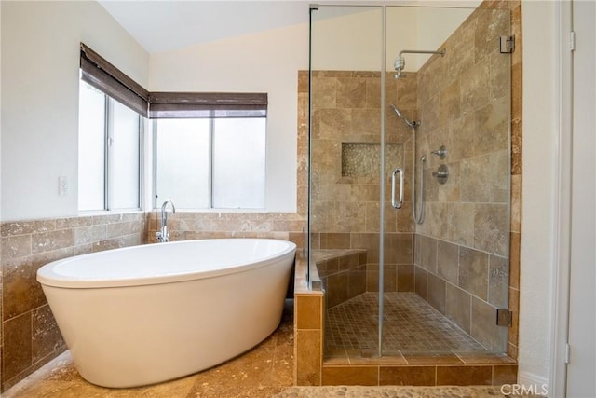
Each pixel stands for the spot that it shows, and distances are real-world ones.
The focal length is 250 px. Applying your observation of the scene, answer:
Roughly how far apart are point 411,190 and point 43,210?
261 centimetres

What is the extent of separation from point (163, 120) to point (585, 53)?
3099 mm

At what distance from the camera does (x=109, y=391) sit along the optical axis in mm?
1291

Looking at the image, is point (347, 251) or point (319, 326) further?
point (347, 251)

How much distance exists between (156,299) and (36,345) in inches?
35.9

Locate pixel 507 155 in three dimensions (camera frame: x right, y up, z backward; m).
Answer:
(1.20, 0.25, -1.45)

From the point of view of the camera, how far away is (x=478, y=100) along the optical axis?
168cm

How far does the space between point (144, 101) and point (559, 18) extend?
9.92 feet

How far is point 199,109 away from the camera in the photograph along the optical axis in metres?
2.55

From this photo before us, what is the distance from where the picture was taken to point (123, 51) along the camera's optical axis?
2.18 m

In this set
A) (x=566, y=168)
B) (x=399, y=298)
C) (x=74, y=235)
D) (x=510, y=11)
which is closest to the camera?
(x=566, y=168)

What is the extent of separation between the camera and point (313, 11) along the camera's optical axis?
179 centimetres

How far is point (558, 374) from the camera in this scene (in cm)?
122

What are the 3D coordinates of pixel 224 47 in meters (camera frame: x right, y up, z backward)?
(-0.73, 1.52, -2.53)

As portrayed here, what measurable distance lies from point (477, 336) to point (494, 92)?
151 cm

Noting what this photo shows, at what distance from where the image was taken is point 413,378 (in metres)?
1.35

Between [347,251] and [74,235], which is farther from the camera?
[347,251]

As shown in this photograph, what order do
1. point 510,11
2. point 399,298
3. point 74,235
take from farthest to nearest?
point 399,298 > point 74,235 > point 510,11

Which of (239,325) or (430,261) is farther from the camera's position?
(430,261)

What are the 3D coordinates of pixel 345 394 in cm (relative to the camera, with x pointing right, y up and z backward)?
(24, -99, -128)

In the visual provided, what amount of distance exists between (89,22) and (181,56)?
2.60 feet

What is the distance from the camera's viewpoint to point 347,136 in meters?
2.35

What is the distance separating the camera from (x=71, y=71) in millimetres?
1675
